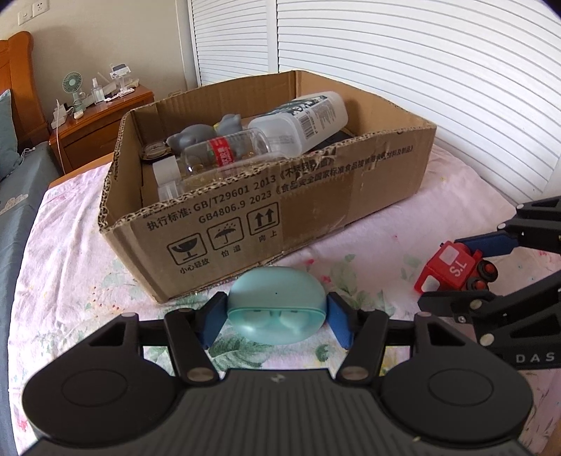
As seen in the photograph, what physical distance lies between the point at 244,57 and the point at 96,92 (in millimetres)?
698

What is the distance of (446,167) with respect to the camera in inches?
10.45

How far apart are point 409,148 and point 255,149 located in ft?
0.396

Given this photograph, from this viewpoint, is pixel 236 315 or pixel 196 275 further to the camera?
pixel 196 275

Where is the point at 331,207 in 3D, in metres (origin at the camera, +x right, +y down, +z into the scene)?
(0.037, -0.020, 0.178)

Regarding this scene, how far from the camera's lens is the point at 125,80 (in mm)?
913

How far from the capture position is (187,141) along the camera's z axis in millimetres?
216

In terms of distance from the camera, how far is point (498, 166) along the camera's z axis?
13.09 inches

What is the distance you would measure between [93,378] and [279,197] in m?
0.128

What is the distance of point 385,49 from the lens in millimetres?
398

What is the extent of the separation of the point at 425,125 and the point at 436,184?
0.087 m

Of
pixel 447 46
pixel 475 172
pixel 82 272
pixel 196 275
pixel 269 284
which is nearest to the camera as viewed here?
pixel 269 284

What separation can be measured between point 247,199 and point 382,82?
49.5cm

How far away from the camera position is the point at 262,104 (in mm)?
350

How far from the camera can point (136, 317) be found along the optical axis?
0.285 ft

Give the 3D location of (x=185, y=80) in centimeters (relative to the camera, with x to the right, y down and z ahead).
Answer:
(-52.9, -88.7, 123.6)

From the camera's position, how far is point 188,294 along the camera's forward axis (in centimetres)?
16.9

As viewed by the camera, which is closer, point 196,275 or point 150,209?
point 150,209

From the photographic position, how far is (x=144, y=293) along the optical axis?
0.566ft

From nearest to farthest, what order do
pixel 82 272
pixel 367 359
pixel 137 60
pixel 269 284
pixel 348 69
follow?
pixel 367 359 → pixel 269 284 → pixel 82 272 → pixel 348 69 → pixel 137 60

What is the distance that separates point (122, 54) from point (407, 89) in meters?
1.321

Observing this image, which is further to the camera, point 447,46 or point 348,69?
point 348,69

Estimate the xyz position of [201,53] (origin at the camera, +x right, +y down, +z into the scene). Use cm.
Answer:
(-39.4, -93.4, 106.7)
